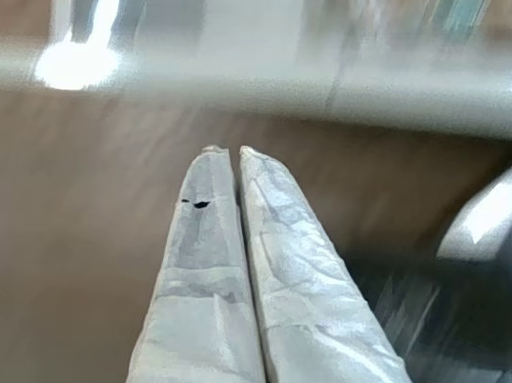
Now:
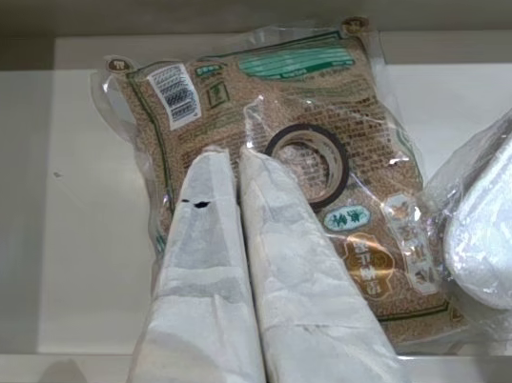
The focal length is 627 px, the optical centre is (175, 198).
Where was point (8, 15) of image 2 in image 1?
out of view
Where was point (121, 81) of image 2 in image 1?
out of view
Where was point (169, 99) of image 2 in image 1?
out of view
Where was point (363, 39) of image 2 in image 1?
out of view
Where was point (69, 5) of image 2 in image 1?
out of view
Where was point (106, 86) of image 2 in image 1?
out of view
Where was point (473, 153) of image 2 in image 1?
out of view
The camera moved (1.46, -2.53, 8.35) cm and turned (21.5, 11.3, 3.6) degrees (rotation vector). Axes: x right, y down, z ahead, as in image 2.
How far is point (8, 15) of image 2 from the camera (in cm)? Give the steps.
In image 1: out of view, so can't triangulate
Depth by eye ≈ 50.6 cm
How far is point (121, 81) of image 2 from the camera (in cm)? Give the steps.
In image 1: out of view, so can't triangulate
Depth by eye ≈ 50.0 cm
